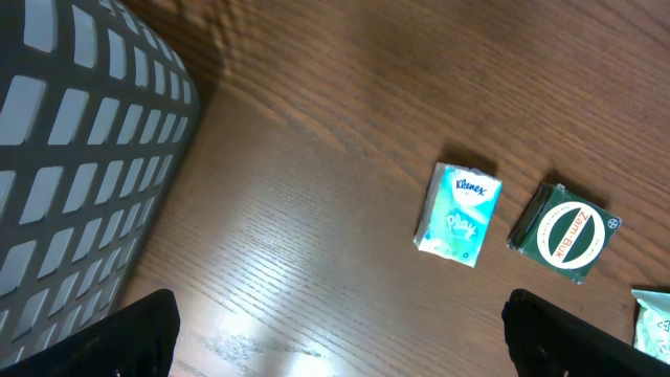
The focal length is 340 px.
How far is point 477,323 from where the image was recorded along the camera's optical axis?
0.314 metres

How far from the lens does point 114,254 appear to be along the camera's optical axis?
0.815 feet

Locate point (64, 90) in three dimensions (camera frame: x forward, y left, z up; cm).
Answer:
(13.0, 10.6, 3.8)

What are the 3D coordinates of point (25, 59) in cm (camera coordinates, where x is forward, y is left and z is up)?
(11.0, 10.2, 4.2)

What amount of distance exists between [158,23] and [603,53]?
1.279 ft

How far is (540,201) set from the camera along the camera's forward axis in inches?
11.15

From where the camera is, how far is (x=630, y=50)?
0.939 ft

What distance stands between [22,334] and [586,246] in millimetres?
386

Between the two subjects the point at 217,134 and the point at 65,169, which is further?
the point at 217,134

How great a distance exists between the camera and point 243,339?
32.6 centimetres

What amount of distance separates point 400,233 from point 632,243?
0.208 m

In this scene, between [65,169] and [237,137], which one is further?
[237,137]

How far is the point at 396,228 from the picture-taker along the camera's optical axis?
309 millimetres

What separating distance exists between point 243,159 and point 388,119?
13.6 centimetres

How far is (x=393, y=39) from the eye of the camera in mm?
294

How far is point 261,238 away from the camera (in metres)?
0.316

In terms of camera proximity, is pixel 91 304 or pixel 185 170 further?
pixel 185 170

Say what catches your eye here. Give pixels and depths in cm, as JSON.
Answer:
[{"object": "Kleenex pack", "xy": [459, 214], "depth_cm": 27.5}, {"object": "dark green box", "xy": [566, 230], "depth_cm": 27.7}]
